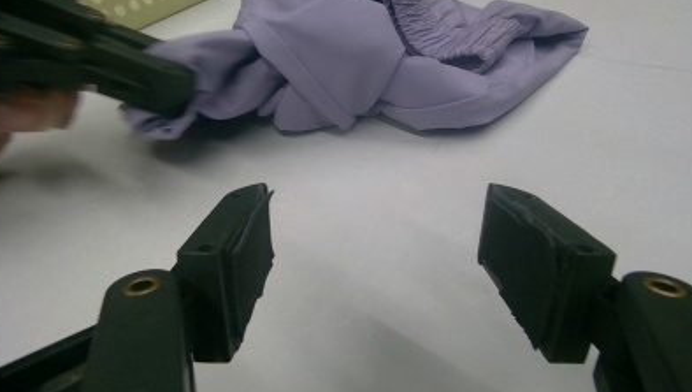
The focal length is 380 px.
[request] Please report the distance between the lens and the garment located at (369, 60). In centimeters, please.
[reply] approximately 19.5 cm
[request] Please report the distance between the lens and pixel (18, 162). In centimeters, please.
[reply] approximately 22.3 cm
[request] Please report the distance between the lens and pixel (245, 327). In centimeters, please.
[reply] approximately 7.9 cm
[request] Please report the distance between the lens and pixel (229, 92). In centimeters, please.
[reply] approximately 20.2 cm
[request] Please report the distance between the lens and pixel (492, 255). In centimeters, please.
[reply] approximately 9.6 cm
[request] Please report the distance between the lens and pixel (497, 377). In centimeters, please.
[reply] approximately 11.7 cm
